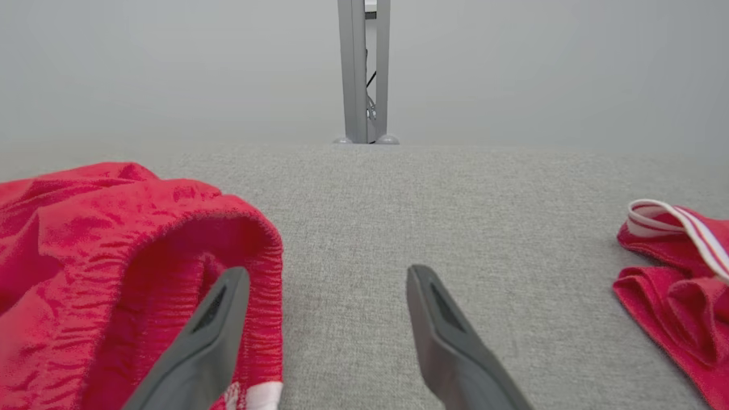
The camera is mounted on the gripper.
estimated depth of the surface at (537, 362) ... 0.164 meters
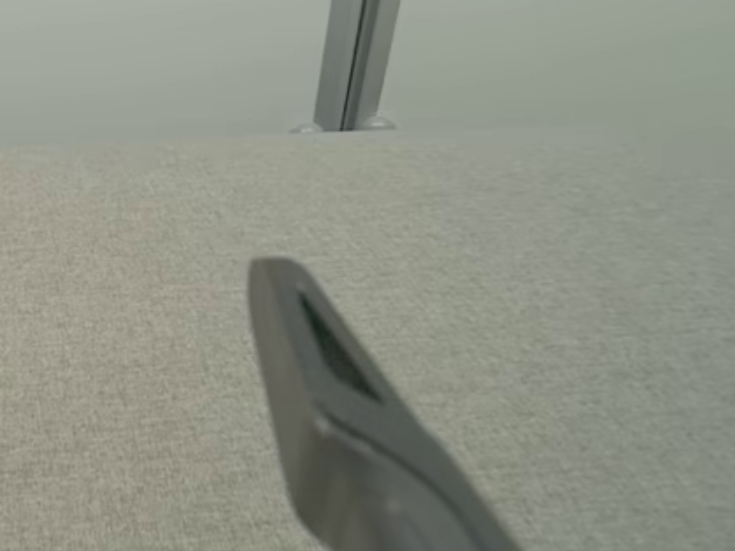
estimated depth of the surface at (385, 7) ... 0.786 meters
